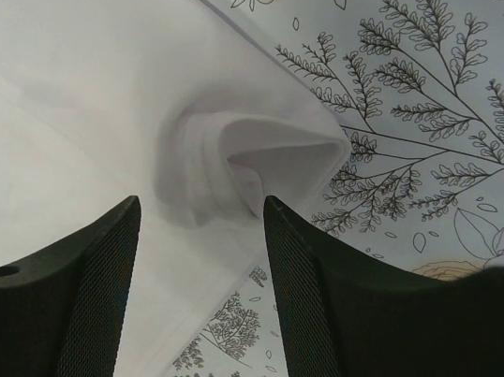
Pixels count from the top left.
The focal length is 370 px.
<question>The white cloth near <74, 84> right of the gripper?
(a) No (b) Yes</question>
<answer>(a) No</answer>
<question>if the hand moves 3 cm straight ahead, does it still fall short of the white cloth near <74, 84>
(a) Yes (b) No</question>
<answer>(a) Yes</answer>
